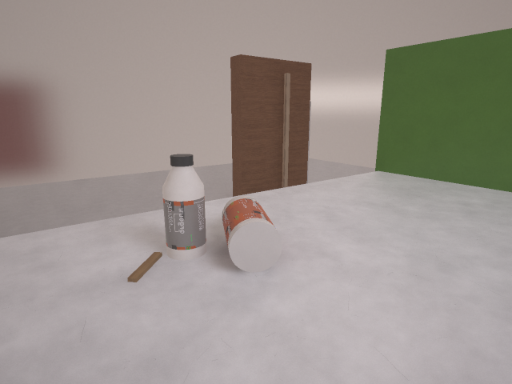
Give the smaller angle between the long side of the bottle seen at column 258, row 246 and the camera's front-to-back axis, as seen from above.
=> approx. 10 degrees
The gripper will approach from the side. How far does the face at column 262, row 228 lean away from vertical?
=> approx. 0 degrees
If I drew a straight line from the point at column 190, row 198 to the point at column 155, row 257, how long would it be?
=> approx. 9.5 centimeters
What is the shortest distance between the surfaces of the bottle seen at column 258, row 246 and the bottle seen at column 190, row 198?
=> approx. 2.6 centimeters
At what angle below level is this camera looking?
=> approx. 14 degrees
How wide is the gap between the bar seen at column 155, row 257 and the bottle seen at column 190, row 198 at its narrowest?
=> approx. 0.7 centimeters
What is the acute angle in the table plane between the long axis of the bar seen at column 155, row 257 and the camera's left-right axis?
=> approx. 83 degrees
